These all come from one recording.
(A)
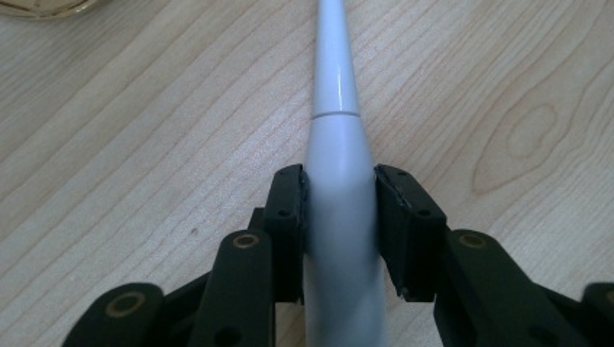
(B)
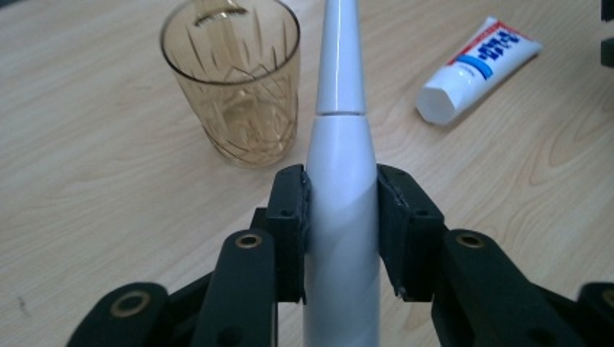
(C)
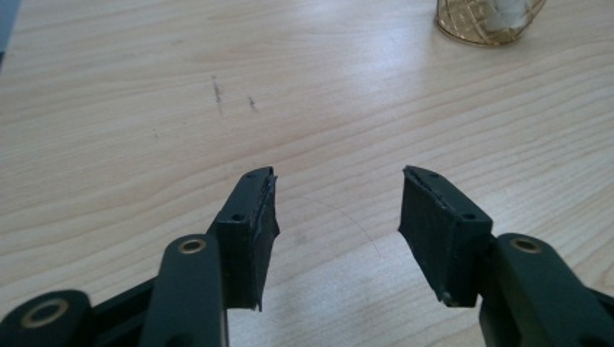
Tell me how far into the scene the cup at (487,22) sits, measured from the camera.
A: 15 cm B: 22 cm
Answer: B
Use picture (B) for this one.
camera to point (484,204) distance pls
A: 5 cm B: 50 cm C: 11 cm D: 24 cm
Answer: D
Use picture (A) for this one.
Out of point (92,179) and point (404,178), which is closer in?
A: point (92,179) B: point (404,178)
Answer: B
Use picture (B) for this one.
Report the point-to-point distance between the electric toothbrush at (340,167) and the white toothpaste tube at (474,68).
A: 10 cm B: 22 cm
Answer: B
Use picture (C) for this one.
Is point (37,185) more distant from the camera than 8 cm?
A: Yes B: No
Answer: A
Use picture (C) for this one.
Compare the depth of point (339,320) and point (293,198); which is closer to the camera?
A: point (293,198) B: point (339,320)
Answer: B
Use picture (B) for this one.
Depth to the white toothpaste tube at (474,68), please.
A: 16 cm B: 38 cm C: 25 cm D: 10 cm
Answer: C
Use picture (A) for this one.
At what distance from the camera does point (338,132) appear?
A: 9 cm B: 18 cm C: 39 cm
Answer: A
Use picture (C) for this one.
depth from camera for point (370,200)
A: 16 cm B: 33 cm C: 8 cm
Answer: A
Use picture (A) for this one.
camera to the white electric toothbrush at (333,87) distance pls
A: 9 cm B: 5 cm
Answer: A
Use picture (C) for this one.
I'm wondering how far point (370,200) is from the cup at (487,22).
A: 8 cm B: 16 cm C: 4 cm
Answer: B
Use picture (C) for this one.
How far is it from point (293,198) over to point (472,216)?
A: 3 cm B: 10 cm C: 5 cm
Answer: B
